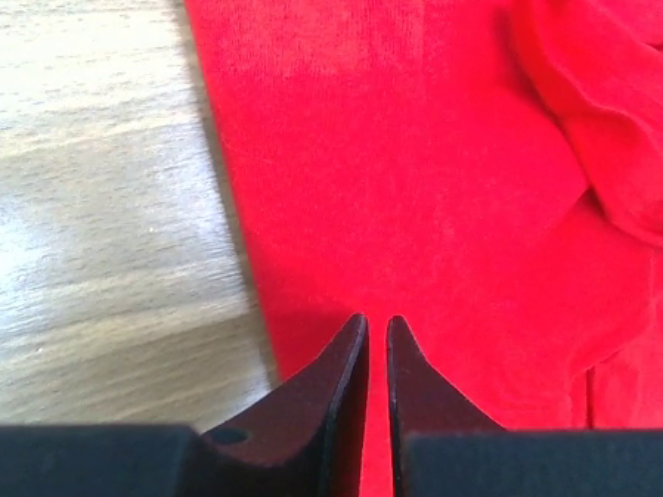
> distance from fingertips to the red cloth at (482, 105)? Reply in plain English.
Estimated at 9.1 centimetres.
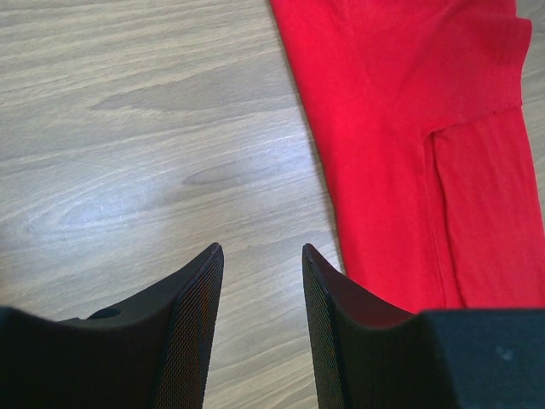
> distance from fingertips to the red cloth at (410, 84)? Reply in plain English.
Estimated at 25.2 centimetres.
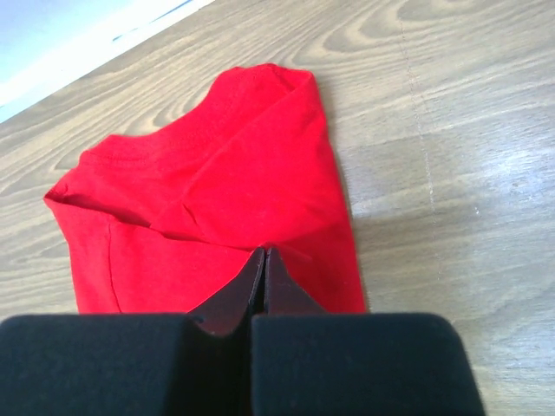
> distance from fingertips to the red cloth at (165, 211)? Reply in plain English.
Estimated at 12.3 centimetres.
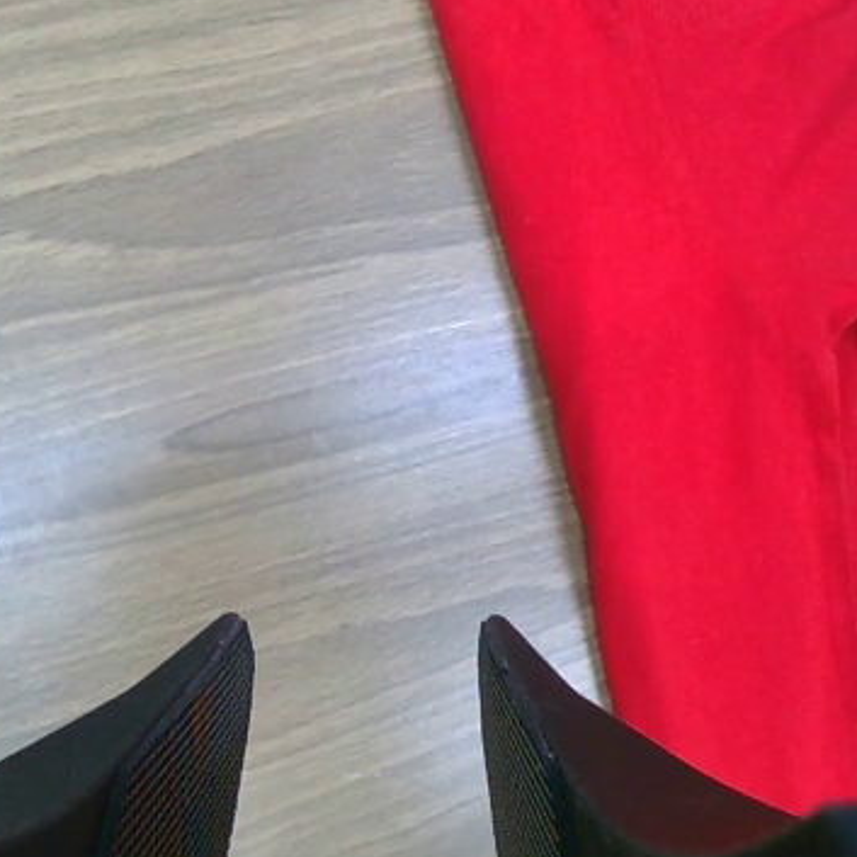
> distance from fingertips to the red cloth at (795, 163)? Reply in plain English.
Estimated at 26.1 centimetres.
